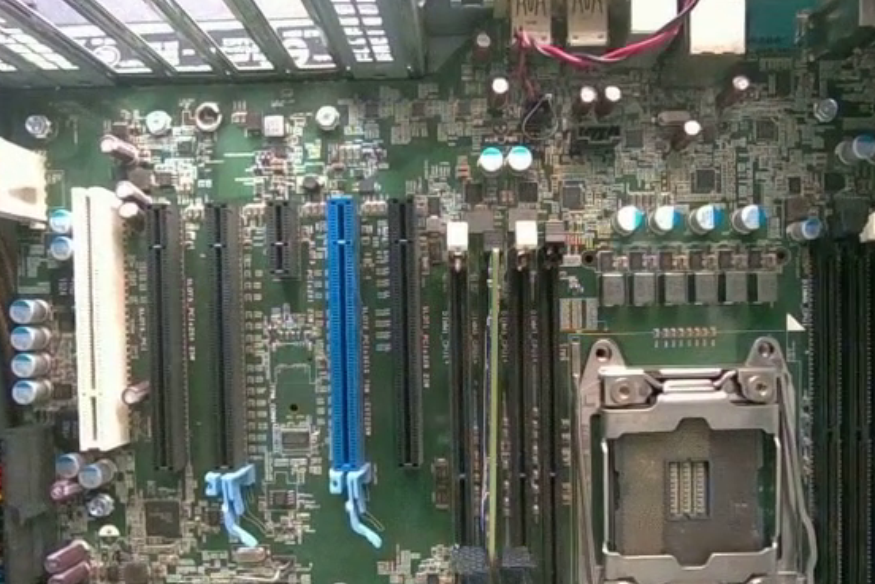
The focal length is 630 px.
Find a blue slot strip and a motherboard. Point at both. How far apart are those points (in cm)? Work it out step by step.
Blue slot strip: pixel (351, 473), depth: about 20.9 cm
Motherboard: pixel (400, 338), depth: about 21.5 cm
Offset in the image plane: about 4.8 cm
Depth offset = 21.5 - 20.9 = 0.6 cm
Straight-line distance = sqrt(offset in the image plane^2 + depth offset^2) = sqrt(4.8^2 + 0.6^2) = 4.8 cm
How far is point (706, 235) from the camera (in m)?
0.22
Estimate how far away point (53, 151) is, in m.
0.22
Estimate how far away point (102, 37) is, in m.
0.18
